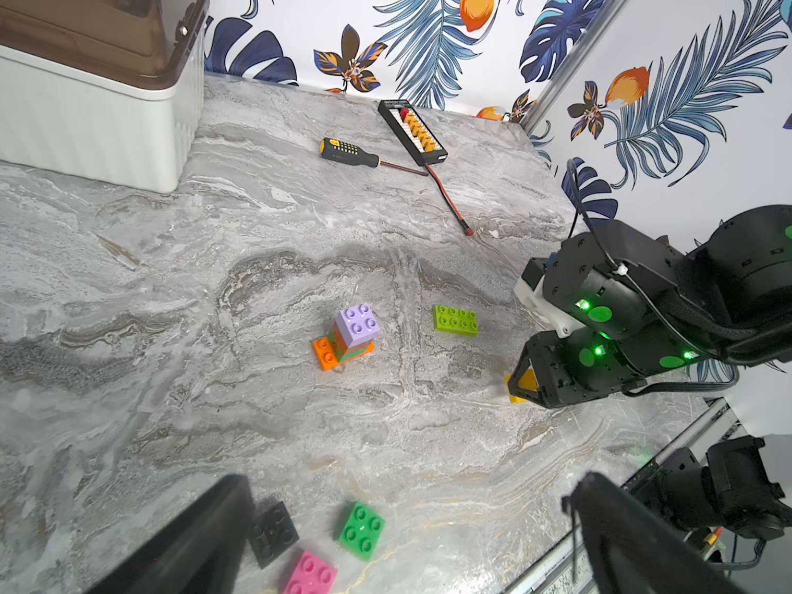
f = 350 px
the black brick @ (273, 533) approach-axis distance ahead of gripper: 10.6 centimeters
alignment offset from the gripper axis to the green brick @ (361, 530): left by 4.7 centimeters, down by 22.0 centimeters
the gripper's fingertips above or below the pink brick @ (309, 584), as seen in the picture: above
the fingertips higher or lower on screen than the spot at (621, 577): higher
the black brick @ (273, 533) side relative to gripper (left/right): left
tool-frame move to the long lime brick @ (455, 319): right by 5.4 centimeters, down by 15.2 centimeters, forward by 34.7 centimeters
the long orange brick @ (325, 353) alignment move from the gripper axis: left by 9.8 centimeters, down by 13.4 centimeters
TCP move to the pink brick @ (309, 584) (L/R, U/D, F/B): left by 8.3 centimeters, down by 22.5 centimeters, forward by 8.7 centimeters
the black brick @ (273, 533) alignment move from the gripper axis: left by 11.2 centimeters, down by 19.4 centimeters
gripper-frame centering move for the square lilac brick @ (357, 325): left by 5.8 centimeters, down by 9.2 centimeters
